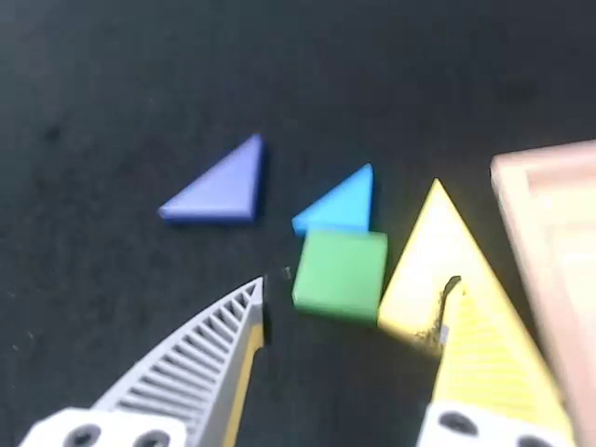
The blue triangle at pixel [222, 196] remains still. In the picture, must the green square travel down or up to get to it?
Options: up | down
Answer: up
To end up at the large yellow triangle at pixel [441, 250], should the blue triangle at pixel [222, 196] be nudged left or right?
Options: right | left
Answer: right
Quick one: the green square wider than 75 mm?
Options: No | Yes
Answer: No
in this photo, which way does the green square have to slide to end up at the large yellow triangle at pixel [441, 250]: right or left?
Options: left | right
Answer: right
